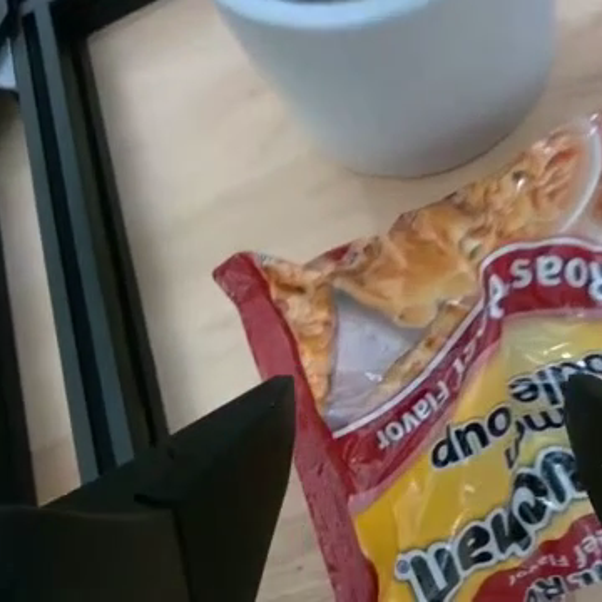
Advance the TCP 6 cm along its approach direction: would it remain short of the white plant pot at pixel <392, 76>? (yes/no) no
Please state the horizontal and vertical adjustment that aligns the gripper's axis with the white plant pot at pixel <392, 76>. 0.7 cm to the left, 6.3 cm up
